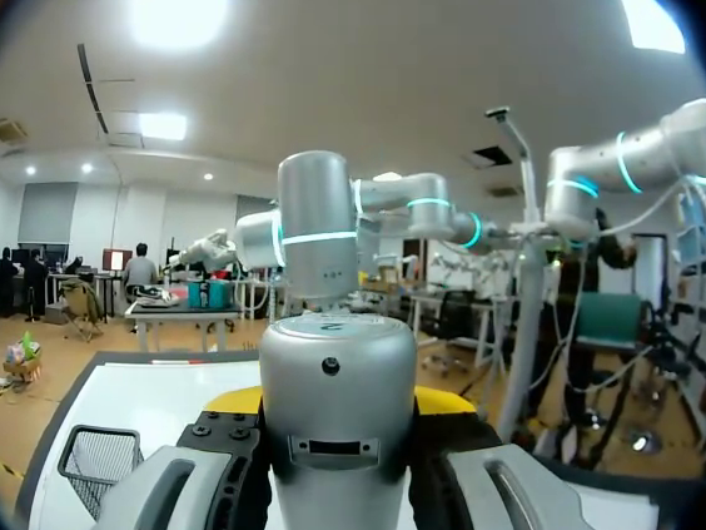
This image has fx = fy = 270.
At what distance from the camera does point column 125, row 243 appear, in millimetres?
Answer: Looks like 3326 millimetres.
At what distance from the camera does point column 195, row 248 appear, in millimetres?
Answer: Looks like 1429 millimetres.
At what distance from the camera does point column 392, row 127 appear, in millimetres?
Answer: Looks like 2641 millimetres.
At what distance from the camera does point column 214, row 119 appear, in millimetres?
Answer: Looks like 2396 millimetres.
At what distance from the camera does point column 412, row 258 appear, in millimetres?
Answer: Looks like 5741 millimetres.
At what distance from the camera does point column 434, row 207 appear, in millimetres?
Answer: Looks like 688 millimetres.
